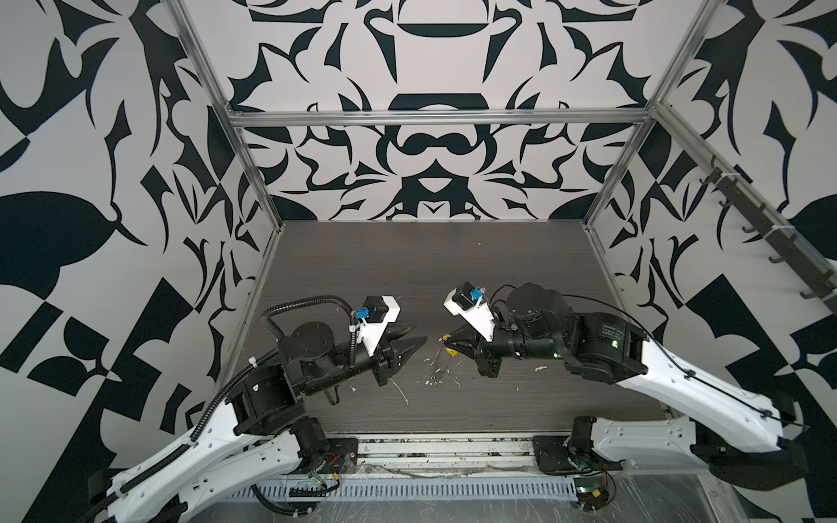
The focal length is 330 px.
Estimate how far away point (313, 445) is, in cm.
64.4
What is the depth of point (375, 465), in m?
0.740
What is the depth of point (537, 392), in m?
0.844
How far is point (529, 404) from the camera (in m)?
0.827
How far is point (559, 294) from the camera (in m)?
0.424
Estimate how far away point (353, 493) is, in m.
0.709
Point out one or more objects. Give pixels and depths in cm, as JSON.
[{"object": "white slotted cable duct", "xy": [564, 487], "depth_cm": 71.4}]
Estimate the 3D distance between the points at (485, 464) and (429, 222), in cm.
78.8
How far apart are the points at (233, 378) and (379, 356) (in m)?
0.209
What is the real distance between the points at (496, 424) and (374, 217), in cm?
80.4
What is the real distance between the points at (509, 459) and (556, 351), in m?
0.440
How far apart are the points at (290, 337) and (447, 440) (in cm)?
53.3
